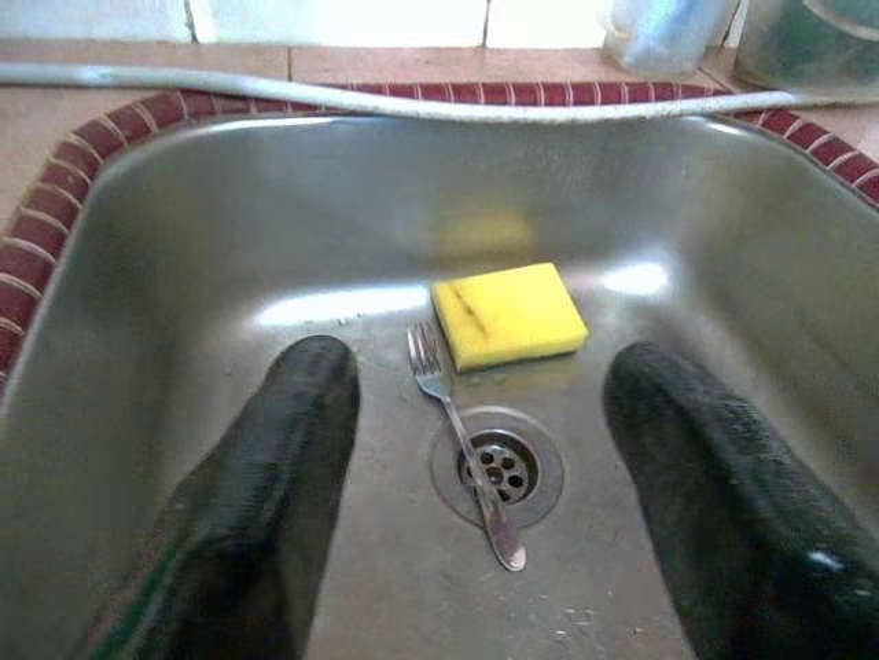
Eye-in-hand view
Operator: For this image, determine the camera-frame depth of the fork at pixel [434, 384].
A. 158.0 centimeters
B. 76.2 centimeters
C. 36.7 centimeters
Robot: C. 36.7 centimeters
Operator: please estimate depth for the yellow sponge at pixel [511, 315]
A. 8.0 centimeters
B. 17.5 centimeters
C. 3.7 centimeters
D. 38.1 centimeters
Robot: D. 38.1 centimeters
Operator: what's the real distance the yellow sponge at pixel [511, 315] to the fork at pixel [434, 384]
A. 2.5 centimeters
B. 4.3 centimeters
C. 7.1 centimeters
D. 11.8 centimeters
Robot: C. 7.1 centimeters
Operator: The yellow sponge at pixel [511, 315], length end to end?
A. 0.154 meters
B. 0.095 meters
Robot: B. 0.095 meters
